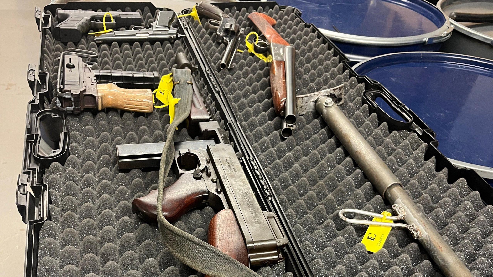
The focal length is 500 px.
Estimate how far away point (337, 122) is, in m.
0.910
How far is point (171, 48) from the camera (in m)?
1.130
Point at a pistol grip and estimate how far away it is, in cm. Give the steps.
Position in the image: (173, 199)
Edges: (133, 212), (206, 187)
Span in pixels = √((206 - 133)² + (212 - 187)²) = 77 px
Physical span ≈ 11.6 cm
Depth = focal length · physical span / span in pixels = 500 · 11.6 / 77 = 75.3 cm
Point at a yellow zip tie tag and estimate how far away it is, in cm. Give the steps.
Position in the image: (166, 95)
Edges: (163, 76), (176, 129)
Span in pixels = √((176 - 163)² + (129 - 76)²) = 55 px
Physical span ≈ 10.8 cm
Depth = focal length · physical span / span in pixels = 500 · 10.8 / 55 = 98.2 cm
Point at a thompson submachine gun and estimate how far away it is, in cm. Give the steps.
Position in the image: (211, 189)
Edges: (163, 143), (276, 261)
Span in pixels = √((276 - 163)² + (261 - 143)²) = 163 px
Physical span ≈ 24.9 cm
Depth = focal length · physical span / span in pixels = 500 · 24.9 / 163 = 76.4 cm
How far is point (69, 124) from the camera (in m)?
0.887
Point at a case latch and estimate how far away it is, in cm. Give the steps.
Position in the image: (22, 195)
Edges: (22, 220), (23, 173)
Span in pixels = √((23 - 22)² + (220 - 173)²) = 47 px
Physical span ≈ 6.9 cm
Depth = focal length · physical span / span in pixels = 500 · 6.9 / 47 = 73.4 cm
